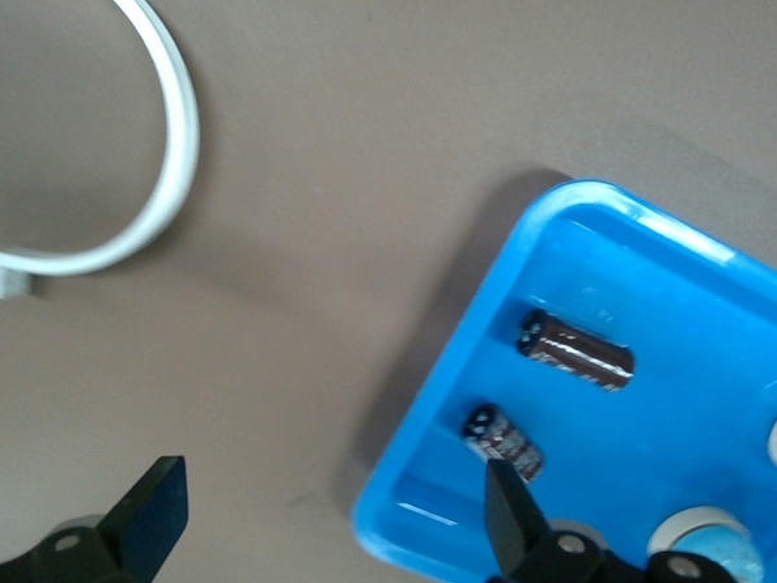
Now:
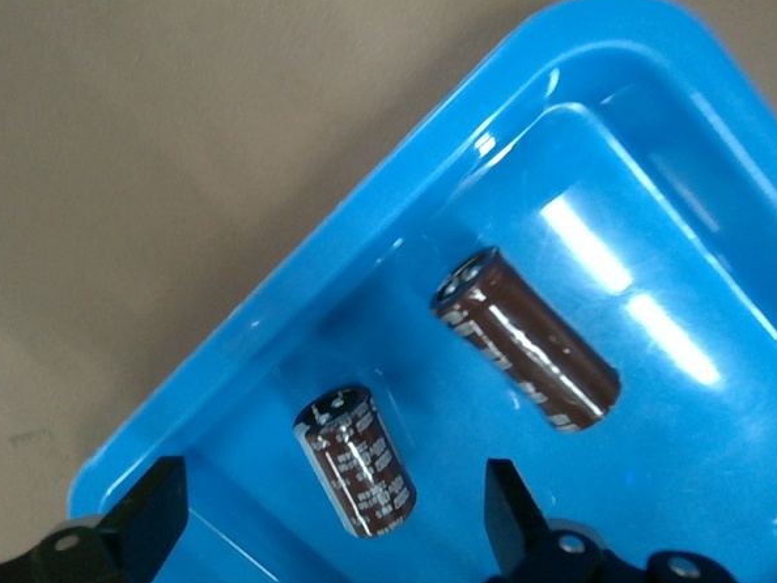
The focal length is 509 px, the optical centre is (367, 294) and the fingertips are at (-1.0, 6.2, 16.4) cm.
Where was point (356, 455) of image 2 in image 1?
[507, 443]
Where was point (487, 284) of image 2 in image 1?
[547, 333]
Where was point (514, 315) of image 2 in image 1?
[567, 344]
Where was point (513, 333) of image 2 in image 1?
[570, 352]
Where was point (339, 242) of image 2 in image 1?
[464, 342]
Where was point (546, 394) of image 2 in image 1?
[597, 377]
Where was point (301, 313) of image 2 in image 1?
[455, 382]
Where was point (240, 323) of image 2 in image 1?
[425, 398]
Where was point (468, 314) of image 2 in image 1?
[543, 352]
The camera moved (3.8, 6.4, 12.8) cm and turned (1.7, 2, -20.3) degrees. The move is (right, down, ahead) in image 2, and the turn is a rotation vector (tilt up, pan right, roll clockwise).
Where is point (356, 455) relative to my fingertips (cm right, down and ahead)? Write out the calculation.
Same point in image 1: (507, 443)
Lens distortion: small
With the camera's turn undone = (507, 443) rotated by (-1.7, -2, 20.3) degrees = (427, 495)
Shift in x = 427 - 356 = 71 px
Pixels from centre = 427 - 367 = 60 px
Depth = (focal length * move right - pixels from centre * move ahead) / shift = (509 * 3.8 - 60 * 12.8) / 71 = (1934.2 - 768) / 71 = 1166.2 / 71 = 16.4 cm
Right of the camera = (x - centre x) * depth / focal length = (356 - 367) * 16.4 / 509 = -0.4 cm
Down from the camera = (y - centre y) * depth / focal length = (455 - 294) * 16.4 / 509 = 5.2 cm
From the fingertips = (right, down, depth) - fingertips = (-0.4, 5.2, 16.4) - (-1.0, 6.2, 16.4) = (0.6, -1.0, 0.0) cm
Is that point where the fingertips would close? maybe
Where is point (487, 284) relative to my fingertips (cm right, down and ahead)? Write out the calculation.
Same point in image 1: (547, 333)
Lens distortion: small
With the camera's turn undone = (547, 333) rotated by (-1.7, -2, 20.3) degrees = (501, 404)
Shift in y = 404 - 284 = 120 px
Pixels from centre = 404 - 294 = 110 px
Depth = (focal length * move down - pixels from centre * move ahead) / shift = (509 * 6.4 - 110 * 12.8) / 120 = (3257.6 - 1408) / 120 = 1849.6 / 120 = 15.4 cm
Right of the camera = (x - centre x) * depth / focal length = (487 - 367) * 15.4 / 509 = 3.6 cm
Down from the camera = (y - centre y) * depth / focal length = (284 - 294) * 15.4 / 509 = -0.3 cm
From the fingertips = (right, down, depth) - fingertips = (3.6, -0.3, 15.4) - (-1.0, 6.2, 16.4) = (4.6, -6.5, -1.0) cm
Is that point where the fingertips would close? no
